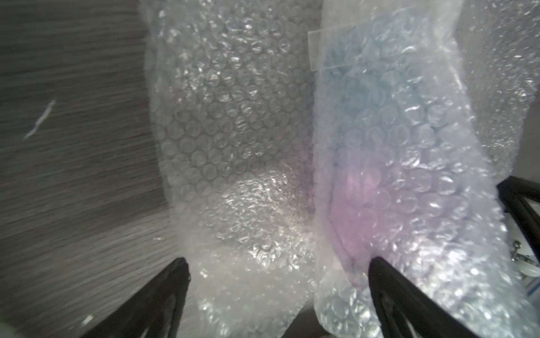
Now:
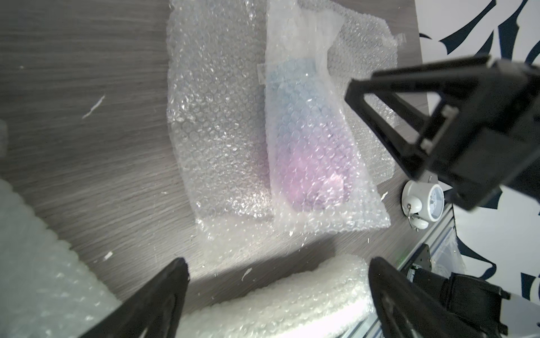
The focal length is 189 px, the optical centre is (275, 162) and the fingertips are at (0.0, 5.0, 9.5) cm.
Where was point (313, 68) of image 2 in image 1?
[430, 33]
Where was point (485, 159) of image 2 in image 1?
out of view
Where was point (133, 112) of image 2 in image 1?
[102, 124]
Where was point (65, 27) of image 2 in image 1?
out of view
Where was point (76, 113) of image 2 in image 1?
[14, 132]
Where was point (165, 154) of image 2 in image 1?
[156, 185]
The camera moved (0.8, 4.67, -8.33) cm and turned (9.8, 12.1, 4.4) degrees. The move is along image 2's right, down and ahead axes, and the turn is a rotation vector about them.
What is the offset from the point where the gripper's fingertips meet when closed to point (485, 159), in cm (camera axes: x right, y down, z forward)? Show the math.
Same point in image 1: out of view, so can't triangulate
Estimated depth ≈ 9.4 cm
Right of the camera = (x - centre x) × depth / focal length = (485 - 275) × 9.4 / 189 = 10.4 cm
Down from the camera = (y - centre y) × depth / focal length = (159 - 162) × 9.4 / 189 = -0.1 cm
From the fingertips = (right, down, depth) - fingertips = (10.4, -0.1, 9.4) - (0.0, 5.0, 9.5) = (10.4, -5.1, -0.1) cm
Would the fingertips close on that exact spot? no
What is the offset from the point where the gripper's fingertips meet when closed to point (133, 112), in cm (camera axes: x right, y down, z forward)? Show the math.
Same point in image 1: (102, 124)
Lens distortion: small
Without the rotation = (102, 124) rotated by (-9.8, -12.1, -4.4) degrees = (12, 170)
Disparity in x = 12 - 133 = -121 px
Pixels from centre = 12 - 275 = -263 px
Depth = (focal length × move right - pixels from centre × move ahead) / disparity = (189 × 0.8 - (-263) × (-8.33)) / (-121) = (151.2 - 2190.79) / (-121) = -2039.59 / (-121) = 16.9 cm
Right of the camera ≈ -12.8 cm
Down from the camera ≈ -4.2 cm
From the fingertips = (right, down, depth) - fingertips = (-12.8, -4.2, 16.9) - (0.0, 5.0, 9.5) = (-12.8, -9.2, 7.4) cm
Would the fingertips close on that exact spot? no
